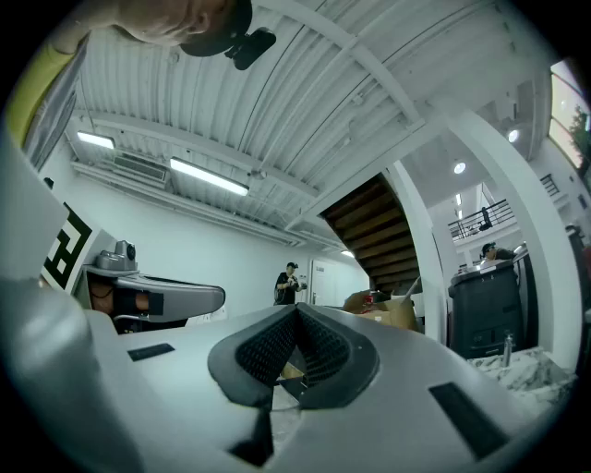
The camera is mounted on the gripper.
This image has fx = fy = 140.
<question>Work out how far the spot at pixel (351, 204) is from the camera's viewpoint. I need it in m. Reply in plain English.</question>
<answer>2.22 m.</answer>
<question>The spot at pixel (254, 109) is how far from the spot at pixel (189, 228), in m? Reply in plain English.</question>
<answer>It's about 2.56 m.</answer>
<question>When you look at this picture and think about how far things are from the camera, which would you say is nearer, the spot at pixel (189, 228) or the spot at pixel (323, 250)? Reply in plain English.</question>
<answer>The spot at pixel (189, 228) is closest.</answer>
<question>The spot at pixel (259, 295) vs the spot at pixel (327, 176): how much deeper into the scene is the first, in m? Reply in plain English.</question>
<answer>I'd say 0.80 m.</answer>
